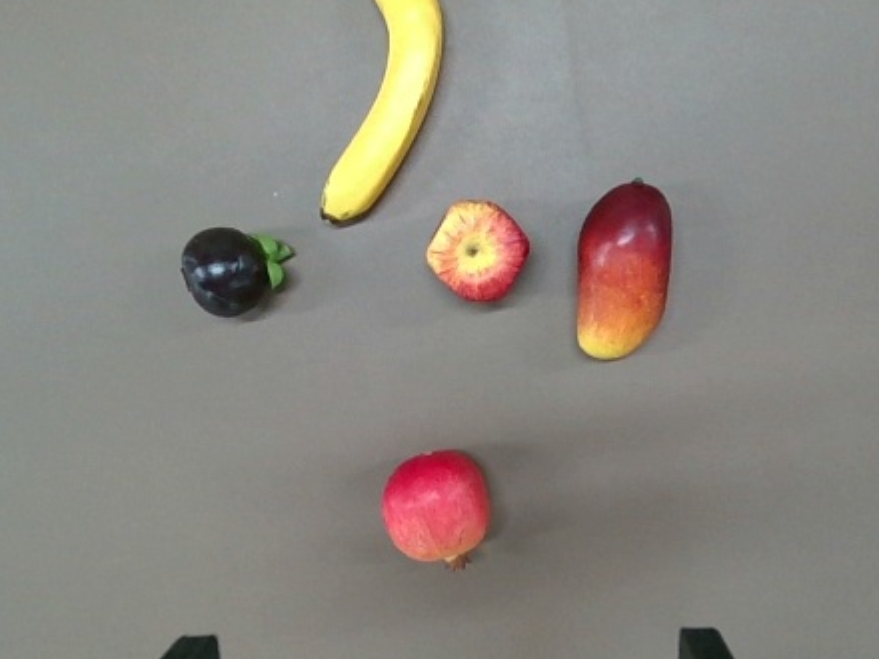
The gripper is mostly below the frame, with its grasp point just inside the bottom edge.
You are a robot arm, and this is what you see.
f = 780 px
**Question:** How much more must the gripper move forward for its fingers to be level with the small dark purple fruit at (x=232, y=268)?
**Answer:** 37.0 centimetres.

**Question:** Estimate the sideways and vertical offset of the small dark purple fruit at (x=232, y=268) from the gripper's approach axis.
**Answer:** 17.5 centimetres to the left, 9.0 centimetres up.

